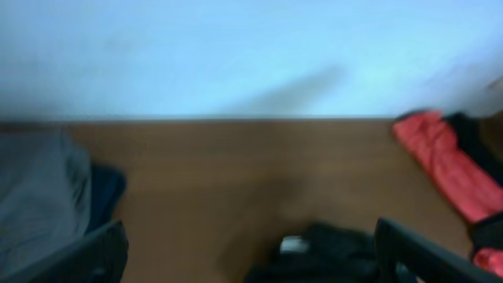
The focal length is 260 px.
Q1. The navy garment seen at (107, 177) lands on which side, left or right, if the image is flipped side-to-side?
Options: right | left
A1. right

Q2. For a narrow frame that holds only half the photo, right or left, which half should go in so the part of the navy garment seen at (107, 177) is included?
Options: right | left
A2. left

